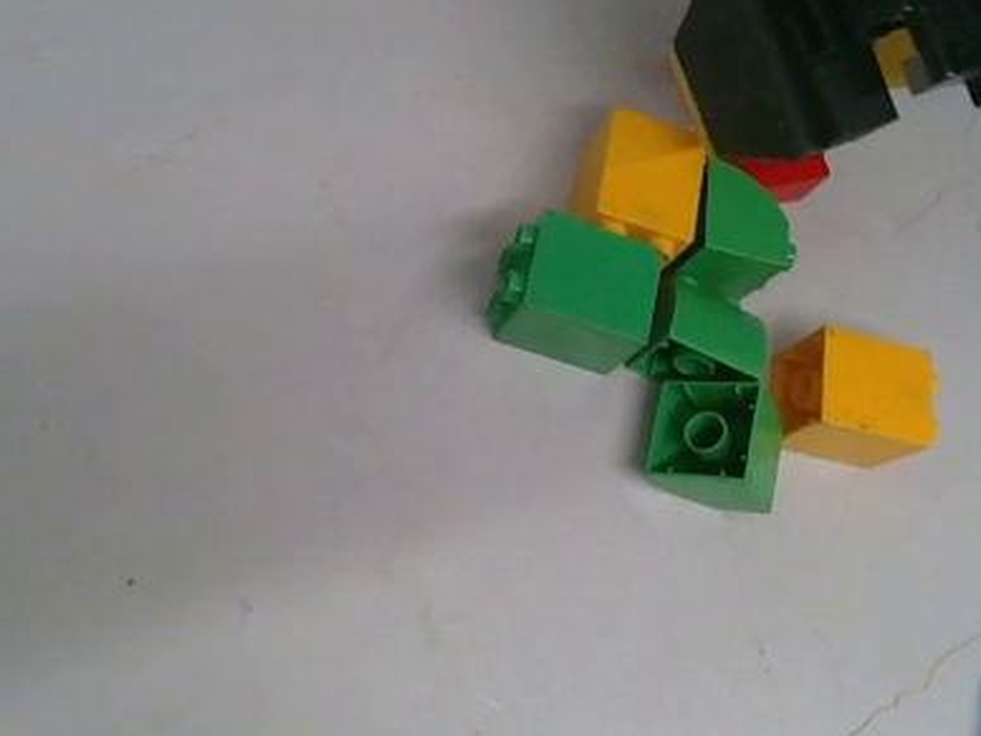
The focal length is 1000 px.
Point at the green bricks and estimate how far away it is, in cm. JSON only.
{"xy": [577, 287], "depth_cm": 28.4}
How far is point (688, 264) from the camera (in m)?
0.305
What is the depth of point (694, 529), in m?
0.307
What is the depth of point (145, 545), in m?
0.264
